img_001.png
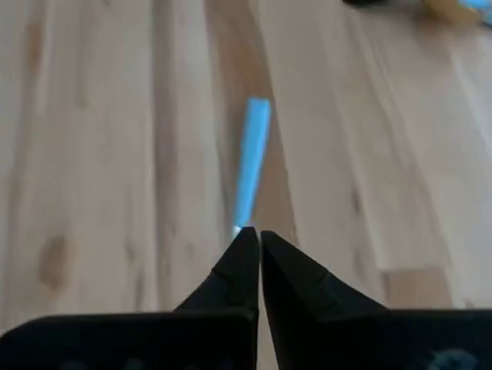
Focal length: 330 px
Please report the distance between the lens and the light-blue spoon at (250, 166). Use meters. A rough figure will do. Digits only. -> 0.21
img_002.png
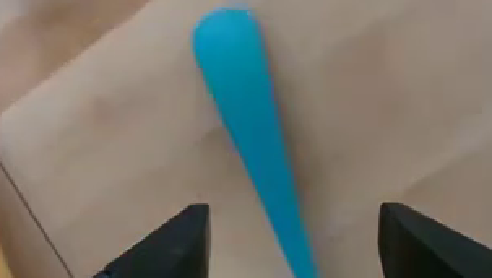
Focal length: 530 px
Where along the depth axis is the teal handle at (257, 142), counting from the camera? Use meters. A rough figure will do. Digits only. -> 0.15
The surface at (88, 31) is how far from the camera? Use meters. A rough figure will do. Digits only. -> 0.17
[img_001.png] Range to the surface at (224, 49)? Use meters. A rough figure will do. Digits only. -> 0.25
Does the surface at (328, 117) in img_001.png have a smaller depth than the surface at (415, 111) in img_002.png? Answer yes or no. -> No.
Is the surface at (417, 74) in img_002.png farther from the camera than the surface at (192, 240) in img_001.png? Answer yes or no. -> No.
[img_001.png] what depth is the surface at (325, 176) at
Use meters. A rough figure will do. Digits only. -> 0.22
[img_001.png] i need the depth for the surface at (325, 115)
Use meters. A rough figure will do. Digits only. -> 0.23
